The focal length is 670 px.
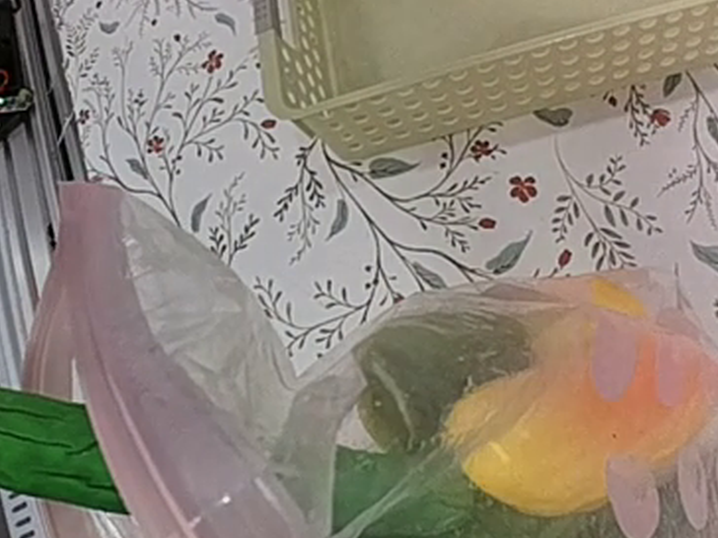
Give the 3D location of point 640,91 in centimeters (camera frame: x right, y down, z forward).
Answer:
(17.0, -10.2, 36.9)

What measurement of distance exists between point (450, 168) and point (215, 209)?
16.1 cm

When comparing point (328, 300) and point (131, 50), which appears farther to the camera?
point (131, 50)

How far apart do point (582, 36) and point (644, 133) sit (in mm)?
85

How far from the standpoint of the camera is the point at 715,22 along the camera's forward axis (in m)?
0.308

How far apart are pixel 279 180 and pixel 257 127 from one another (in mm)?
47

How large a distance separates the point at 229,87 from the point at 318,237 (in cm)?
14.4

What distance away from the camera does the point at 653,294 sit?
13.27 inches

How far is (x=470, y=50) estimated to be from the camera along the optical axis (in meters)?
0.411

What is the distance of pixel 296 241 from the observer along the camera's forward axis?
0.419 metres

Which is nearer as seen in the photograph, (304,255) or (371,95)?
(371,95)

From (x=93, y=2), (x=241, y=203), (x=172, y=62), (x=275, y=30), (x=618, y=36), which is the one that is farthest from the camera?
(x=93, y=2)

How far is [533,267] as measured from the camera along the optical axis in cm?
36.6

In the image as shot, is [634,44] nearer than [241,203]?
Yes

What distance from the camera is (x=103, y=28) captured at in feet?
1.788

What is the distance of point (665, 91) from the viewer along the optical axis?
364 millimetres

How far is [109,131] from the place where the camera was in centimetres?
50.4

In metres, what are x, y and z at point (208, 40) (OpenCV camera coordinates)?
(-0.115, -0.179, 0.494)

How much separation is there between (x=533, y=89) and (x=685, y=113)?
0.095m

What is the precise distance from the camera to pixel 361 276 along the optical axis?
399 mm

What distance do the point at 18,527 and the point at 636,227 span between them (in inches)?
18.22

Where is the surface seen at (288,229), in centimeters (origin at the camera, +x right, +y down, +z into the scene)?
(-4.4, -2.5, 42.3)

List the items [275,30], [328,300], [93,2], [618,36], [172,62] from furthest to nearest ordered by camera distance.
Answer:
[93,2] > [172,62] > [328,300] > [275,30] > [618,36]
